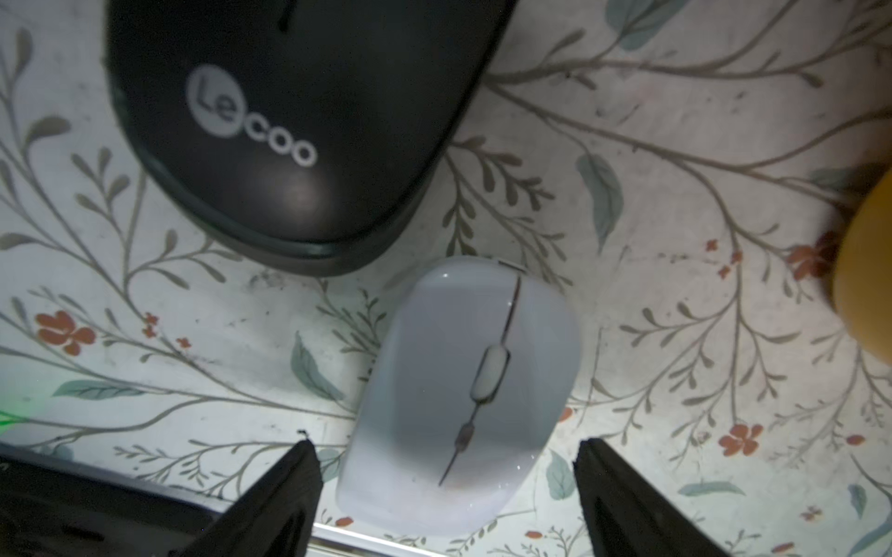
If the white mouse at (462, 395) and the black mouse at (289, 120) were both pushed rightward across the camera's view, which of the white mouse at (462, 395) or the black mouse at (289, 120) would be in the lead? Answer in JSON.
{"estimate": "the white mouse"}
Imagine walking toward the camera from a point far beyond both objects along its line of sight. Which would you reach second, the black mouse at (289, 120) or the white mouse at (462, 395)? Answer in JSON.
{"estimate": "the black mouse"}
With +z pointing forward from the camera, does the white mouse at (462, 395) have the lesser z coordinate compared with the black mouse at (289, 120)? Answer in JSON.
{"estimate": "no"}
Which direction, as seen by the camera, would carry the black mouse at (289, 120) away from the white mouse at (462, 395) rather than toward it: right or left? Answer in JSON.
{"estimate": "left"}
Viewing this photo on a small screen that starts at the top and scrolls down, which of the black mouse at (289, 120) or the white mouse at (462, 395) comes into view last? Answer in JSON.
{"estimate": "the white mouse"}
If someone viewed this photo upside down, would the white mouse at (462, 395) look lower than the black mouse at (289, 120) to them? Answer in JSON.
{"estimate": "no"}
